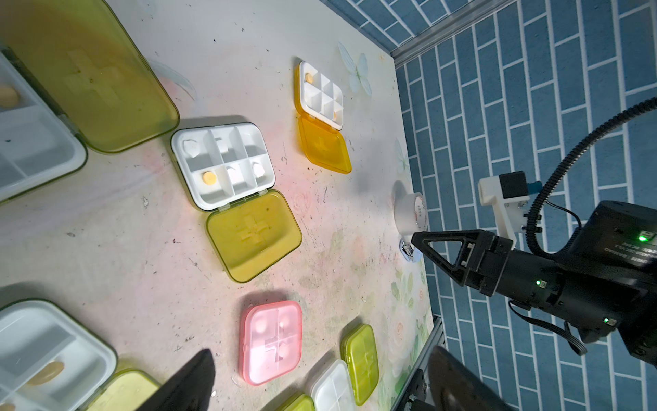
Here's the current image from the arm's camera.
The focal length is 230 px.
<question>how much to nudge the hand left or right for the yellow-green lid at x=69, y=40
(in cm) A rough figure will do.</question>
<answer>Left: 17 centimetres.</answer>
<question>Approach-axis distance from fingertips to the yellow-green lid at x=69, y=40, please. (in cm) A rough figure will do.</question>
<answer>13 centimetres.</answer>
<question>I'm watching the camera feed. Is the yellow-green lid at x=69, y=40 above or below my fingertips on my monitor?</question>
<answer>Above.</answer>
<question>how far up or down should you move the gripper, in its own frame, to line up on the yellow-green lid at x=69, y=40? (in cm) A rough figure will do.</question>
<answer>Up: 12 centimetres.</answer>
